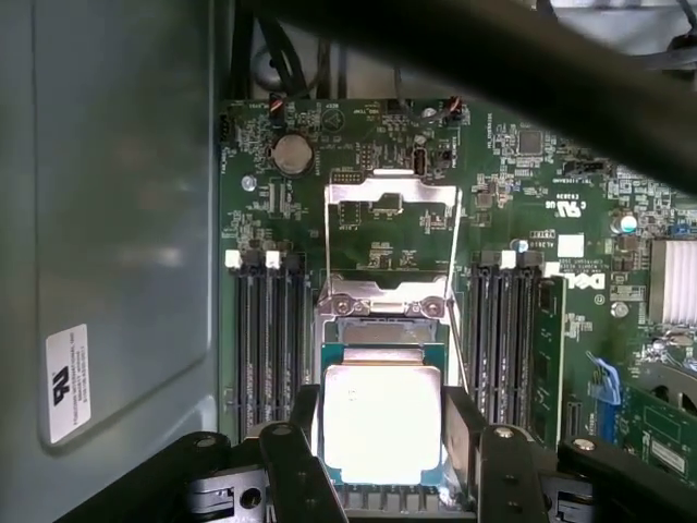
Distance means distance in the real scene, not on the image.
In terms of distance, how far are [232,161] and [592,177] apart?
18.8 centimetres

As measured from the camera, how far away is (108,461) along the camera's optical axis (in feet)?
0.457

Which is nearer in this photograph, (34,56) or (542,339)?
(34,56)

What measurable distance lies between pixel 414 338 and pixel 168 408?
0.397 ft

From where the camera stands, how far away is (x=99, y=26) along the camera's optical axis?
0.402 ft

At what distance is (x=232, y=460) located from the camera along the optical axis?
0.339ft

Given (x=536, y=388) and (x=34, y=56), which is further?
(x=536, y=388)

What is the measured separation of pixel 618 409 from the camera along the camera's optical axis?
0.212 metres

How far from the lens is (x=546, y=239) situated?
222 millimetres

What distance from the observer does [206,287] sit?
0.728ft

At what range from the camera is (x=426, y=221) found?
22.5cm

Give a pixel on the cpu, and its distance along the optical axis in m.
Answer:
(382,421), 0.153 m

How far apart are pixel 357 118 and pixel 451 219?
7.2cm

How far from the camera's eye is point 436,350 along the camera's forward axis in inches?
6.46

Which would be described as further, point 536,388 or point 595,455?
point 536,388

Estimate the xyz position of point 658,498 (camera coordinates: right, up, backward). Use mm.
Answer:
(60, -45, -82)

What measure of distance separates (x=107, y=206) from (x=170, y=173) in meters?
0.050

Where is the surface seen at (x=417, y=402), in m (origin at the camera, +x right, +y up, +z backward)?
(0.024, -0.048, -0.152)
